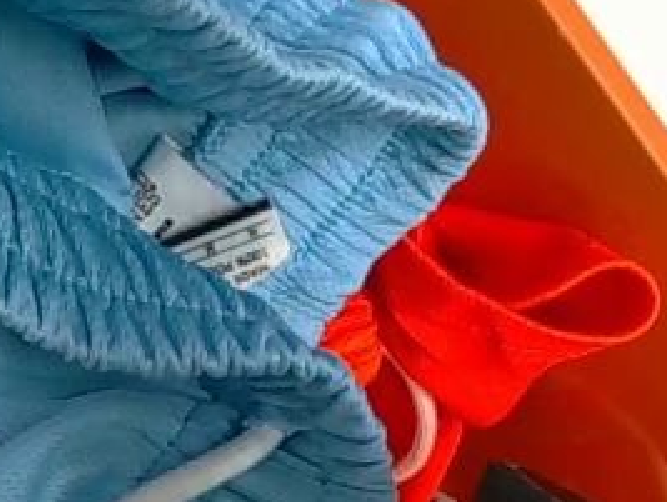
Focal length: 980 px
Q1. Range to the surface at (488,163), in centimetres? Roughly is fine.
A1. approximately 24 cm

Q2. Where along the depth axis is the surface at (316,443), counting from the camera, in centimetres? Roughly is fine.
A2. approximately 16 cm

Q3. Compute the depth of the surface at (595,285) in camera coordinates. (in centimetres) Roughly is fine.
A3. approximately 22 cm

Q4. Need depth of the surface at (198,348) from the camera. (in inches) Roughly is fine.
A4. approximately 6 in

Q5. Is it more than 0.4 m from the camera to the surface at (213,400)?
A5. no

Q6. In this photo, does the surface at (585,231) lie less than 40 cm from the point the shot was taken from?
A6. yes

